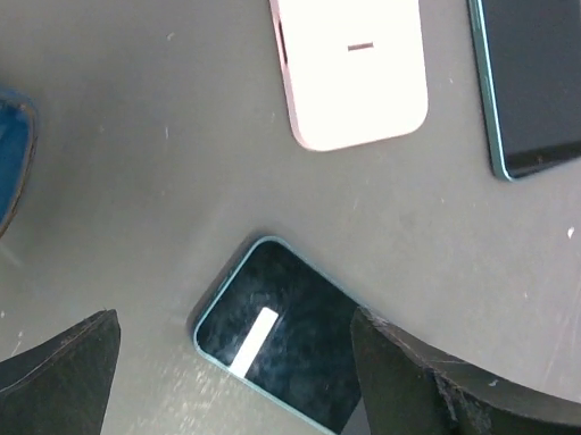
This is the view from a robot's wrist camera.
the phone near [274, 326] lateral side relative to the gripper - Right
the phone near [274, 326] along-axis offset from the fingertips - 4.4 cm
